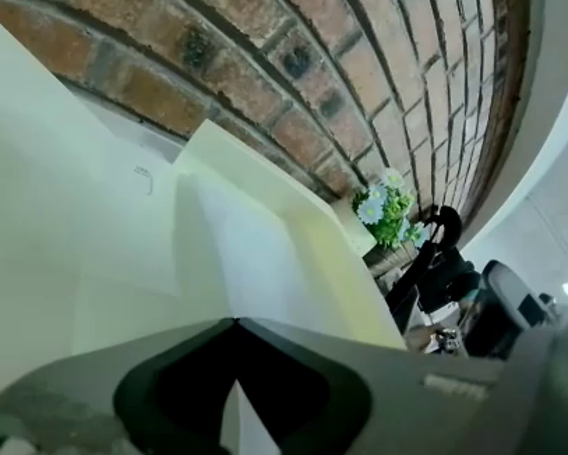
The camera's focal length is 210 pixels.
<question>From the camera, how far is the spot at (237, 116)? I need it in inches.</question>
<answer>8.3</answer>
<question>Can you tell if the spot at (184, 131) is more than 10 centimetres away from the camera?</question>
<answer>yep</answer>
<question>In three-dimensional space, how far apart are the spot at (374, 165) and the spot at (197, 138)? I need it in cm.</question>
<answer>34.8</answer>
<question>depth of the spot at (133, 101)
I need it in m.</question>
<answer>0.144</answer>
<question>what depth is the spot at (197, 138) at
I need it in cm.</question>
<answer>15.4</answer>
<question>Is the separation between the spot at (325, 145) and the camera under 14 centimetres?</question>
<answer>nope</answer>
